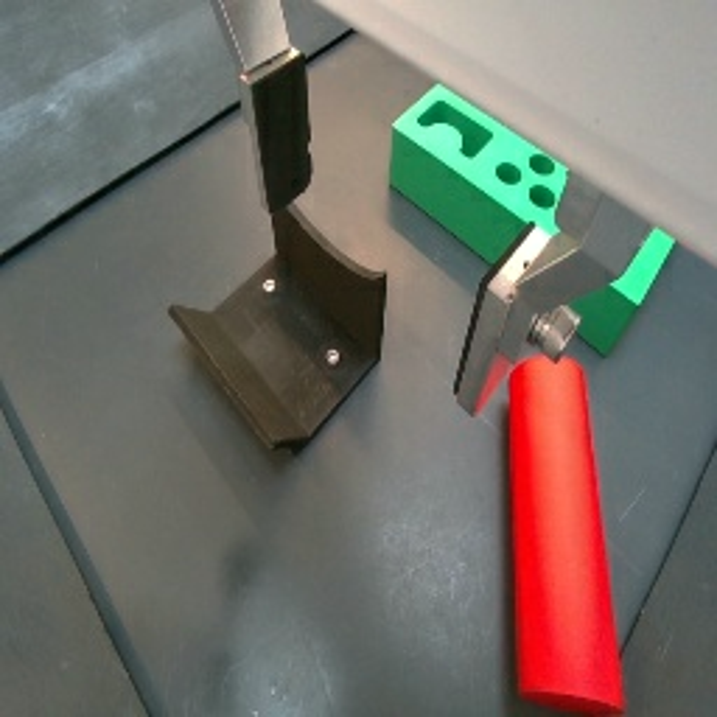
Find the distance between the fixture at <281, 337> and the camera. Reply in plain English.
Estimated at 34.5 cm.
Estimate the real-world distance between the cylinder at <558, 533> and the spot at <639, 418>. Reply in plain English.
Roughly 13.6 cm.
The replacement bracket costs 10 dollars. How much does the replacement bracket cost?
10 dollars
distance from camera to the cylinder at <558, 533>? Reply in plain English.
Maybe 24.0 cm.
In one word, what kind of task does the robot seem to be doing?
Manipulation
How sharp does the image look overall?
Slightly soft
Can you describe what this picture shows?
A robot gripper is over a dark work surface that holds a black cradle-shaped part, a red cylinder and a green block with holes.
What's farther from the viewpoint: the spot at <354, 326> or the spot at <273, 609>? Reply in plain English.
The more distant is the spot at <354, 326>.
